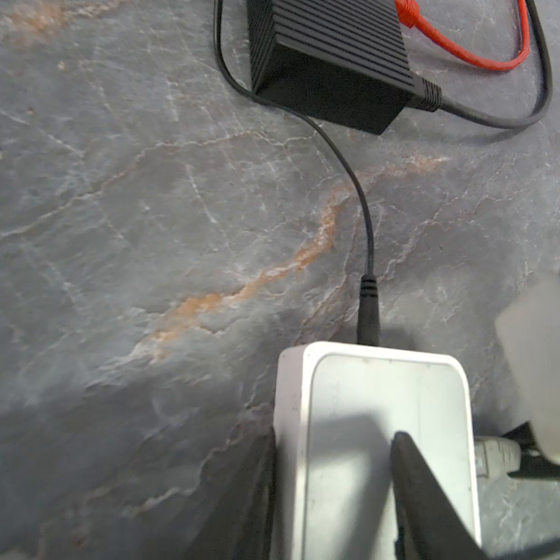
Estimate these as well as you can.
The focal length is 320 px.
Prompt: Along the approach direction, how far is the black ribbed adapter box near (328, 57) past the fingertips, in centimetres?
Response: 8.0

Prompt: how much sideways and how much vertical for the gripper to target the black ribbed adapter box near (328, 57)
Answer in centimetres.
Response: right: 0.3 / up: 10.3

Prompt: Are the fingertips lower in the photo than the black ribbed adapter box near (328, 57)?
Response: yes

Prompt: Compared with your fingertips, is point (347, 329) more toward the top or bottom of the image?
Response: top

